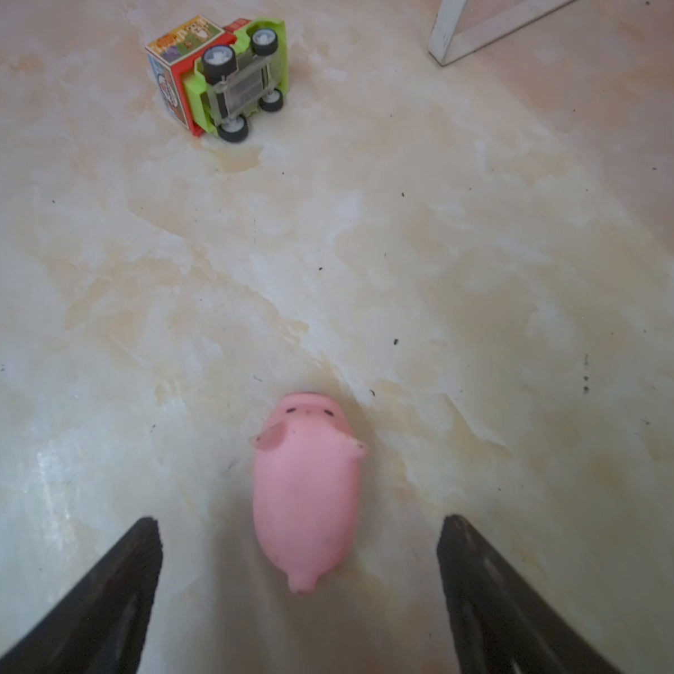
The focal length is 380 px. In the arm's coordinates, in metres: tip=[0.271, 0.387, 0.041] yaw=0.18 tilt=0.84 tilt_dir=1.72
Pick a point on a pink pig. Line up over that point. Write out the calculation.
Pink pig: pixel (304, 490)
Where the gripper would land: (298, 538)
Gap right in the picture ≈ 0.002 m
Gap up in the picture ≈ 0.011 m
Picture right, in the arm's axes = (cos(yaw), sin(yaw)) = (cos(0.18), sin(0.18)) = (0.984, 0.179)
Picture up, in the arm's axes = (-sin(yaw), cos(yaw)) = (-0.179, 0.984)
Move = gap right × picture right + gap up × picture up = 0.002 × (0.984, 0.179) + 0.011 × (-0.179, 0.984) = (0.000, 0.011) m
Target = tip + move = (0.271, 0.387) + (0.000, 0.011) = (0.271, 0.398) m
Length of the move = √(0.000² + 0.011²) = 0.011 m
Lined up before moving (within 0.02 m)? 0.011 < 0.02, so yes
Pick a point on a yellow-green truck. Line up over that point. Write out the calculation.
Yellow-green truck: pixel (222, 77)
Where the gripper would land: (298, 538)
Gap right in the picture ≈ -0.031 m
Gap up in the picture ≈ 0.148 m
Picture right, in the arm's axes = (cos(yaw), sin(yaw)) = (cos(0.18), sin(0.18)) = (0.984, 0.179)
Picture up, in the arm's axes = (-sin(yaw), cos(yaw)) = (-0.179, 0.984)
Move = gap right × picture right + gap up × picture up = -0.031 × (0.984, 0.179) + 0.148 × (-0.179, 0.984) = (-0.057, 0.140) m
Target = tip + move = (0.271, 0.387) + (-0.057, 0.140) = (0.214, 0.527) m
Length of the move = √((-0.057)² + 0.140²) = 0.151 m
Lined up before moving (within 0.02 m)? 0.151 ≥ 0.02, so no
